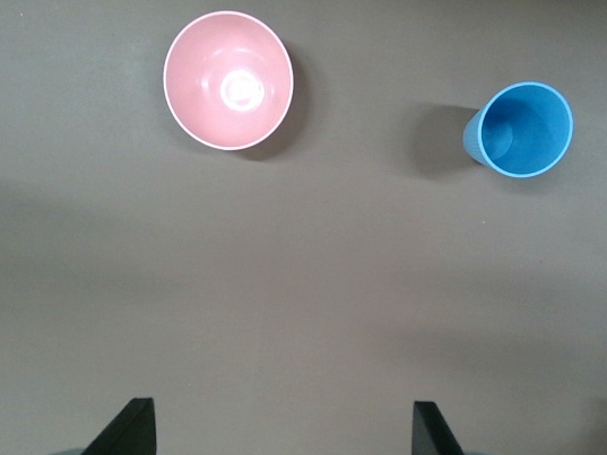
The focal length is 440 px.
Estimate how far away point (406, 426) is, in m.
0.562
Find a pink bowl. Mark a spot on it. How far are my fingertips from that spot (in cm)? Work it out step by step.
Where the fingertips would meet: at (288, 410), depth ~ 16.4 cm
Pink bowl: at (227, 69), depth ~ 49.1 cm
Forward = object depth - fingertip depth = 49.1 - 16.4 = 32.7 cm
Right of the fingertips ~ -9.0 cm
Down from the fingertips ~ -26.5 cm
Straight-line distance = sqrt(forward**2 + right**2 + down**2) = sqrt(32.7**2 + (-9.0)**2 + (-26.5)**2) = 43.0 cm
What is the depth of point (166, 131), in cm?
51.4
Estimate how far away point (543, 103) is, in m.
0.405
